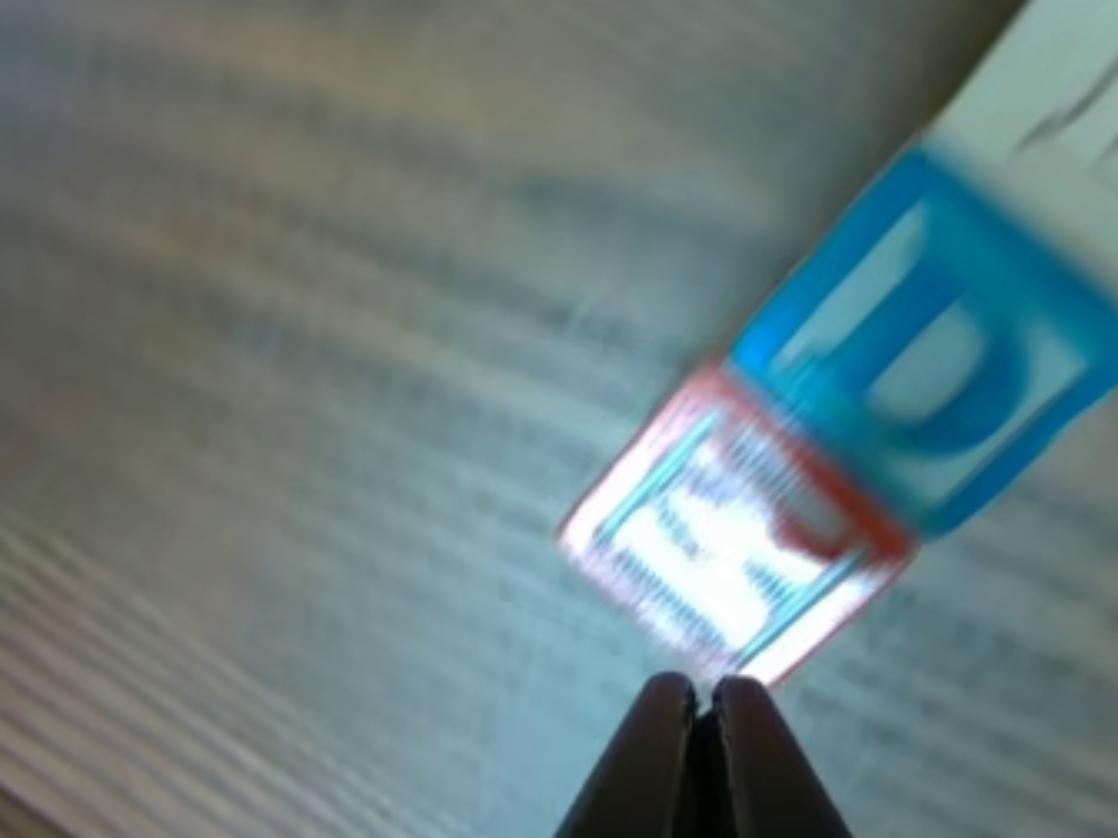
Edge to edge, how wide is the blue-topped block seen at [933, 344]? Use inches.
Around 1 in.

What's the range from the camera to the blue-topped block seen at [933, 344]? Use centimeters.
Around 10 cm.

